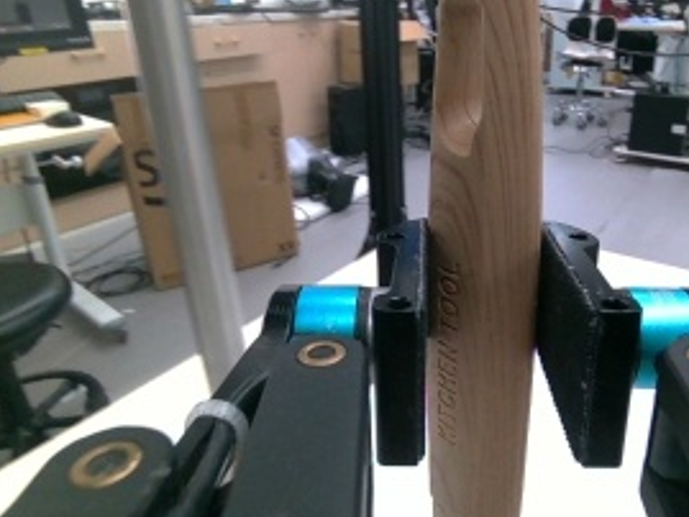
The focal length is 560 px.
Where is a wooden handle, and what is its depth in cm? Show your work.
Pixel: (485, 119)
Edges: (430, 244), (538, 246)
Apparent size = √((538 - 430)² + (246 - 244)²) = 108 px
Actual size ≈ 1.8 cm
Depth = focal length · actual size / apparent size = 560 · 1.8 / 108 = 9.3 cm
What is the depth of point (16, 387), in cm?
106.8
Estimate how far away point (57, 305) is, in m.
1.033
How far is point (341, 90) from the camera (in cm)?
324.0
